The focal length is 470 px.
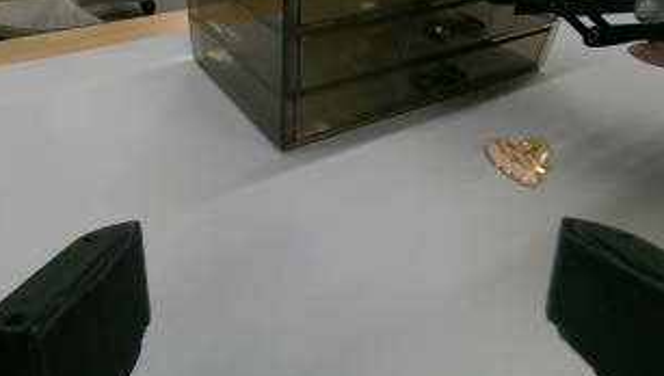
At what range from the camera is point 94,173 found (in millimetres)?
242

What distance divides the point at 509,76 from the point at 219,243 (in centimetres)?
25.9

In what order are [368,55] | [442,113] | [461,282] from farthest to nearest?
[442,113]
[368,55]
[461,282]

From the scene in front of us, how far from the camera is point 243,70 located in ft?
0.903

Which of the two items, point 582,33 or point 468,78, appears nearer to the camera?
point 582,33

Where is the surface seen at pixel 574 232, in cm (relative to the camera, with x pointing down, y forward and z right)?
(0.8, 8.5, 4.2)

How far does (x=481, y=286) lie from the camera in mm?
211

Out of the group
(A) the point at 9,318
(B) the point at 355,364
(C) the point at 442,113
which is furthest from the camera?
(C) the point at 442,113

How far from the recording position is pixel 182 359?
170mm

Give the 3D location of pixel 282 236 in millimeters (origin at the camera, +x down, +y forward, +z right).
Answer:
(23, 222, -24)

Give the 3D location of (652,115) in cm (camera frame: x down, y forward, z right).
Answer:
(-4.9, 34.2, 22.0)

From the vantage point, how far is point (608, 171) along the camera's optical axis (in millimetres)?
287

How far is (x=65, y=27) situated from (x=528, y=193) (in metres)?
1.649

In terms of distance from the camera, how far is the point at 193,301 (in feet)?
0.622

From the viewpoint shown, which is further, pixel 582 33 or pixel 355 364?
pixel 582 33

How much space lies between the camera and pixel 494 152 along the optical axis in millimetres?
282

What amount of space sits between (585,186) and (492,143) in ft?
0.181

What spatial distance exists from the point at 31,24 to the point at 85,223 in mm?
1625

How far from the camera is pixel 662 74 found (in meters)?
0.394

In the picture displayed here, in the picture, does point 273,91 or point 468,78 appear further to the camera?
point 468,78

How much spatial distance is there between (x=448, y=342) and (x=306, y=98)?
0.470 feet

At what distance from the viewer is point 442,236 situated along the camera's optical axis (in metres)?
0.232

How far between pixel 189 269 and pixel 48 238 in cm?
6.9
